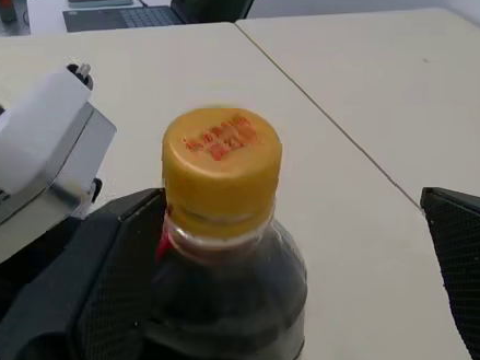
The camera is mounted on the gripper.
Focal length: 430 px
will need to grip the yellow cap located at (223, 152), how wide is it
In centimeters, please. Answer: Approx. 2.7cm.
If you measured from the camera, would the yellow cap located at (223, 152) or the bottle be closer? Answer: The yellow cap.
